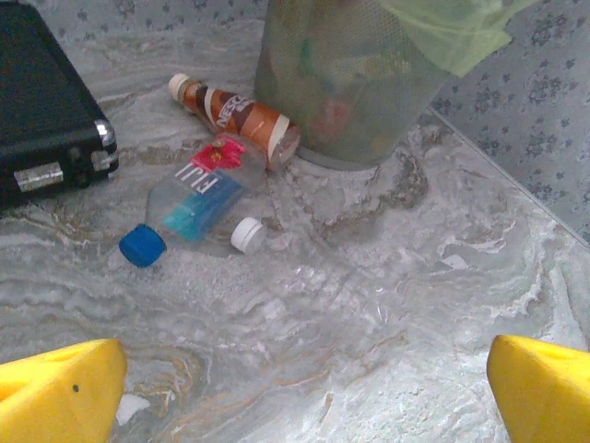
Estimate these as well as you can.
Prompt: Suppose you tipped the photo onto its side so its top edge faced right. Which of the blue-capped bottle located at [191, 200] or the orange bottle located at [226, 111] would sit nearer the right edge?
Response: the orange bottle

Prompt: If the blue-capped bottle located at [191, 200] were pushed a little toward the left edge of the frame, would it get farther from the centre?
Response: yes

